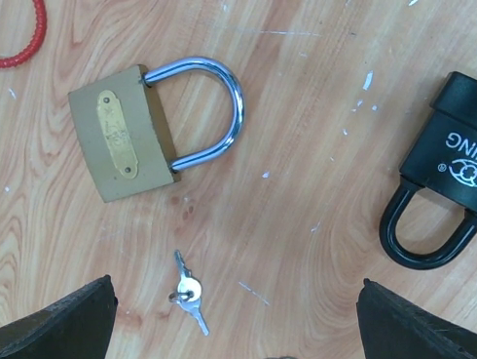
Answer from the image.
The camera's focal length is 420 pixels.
Is the gripper currently to the right of the padlock at (122, 129), so that it must move left? Answer yes or no.
yes
How far does the hand have to reach forward to get level with the padlock at (122, 129)?
11.4 centimetres
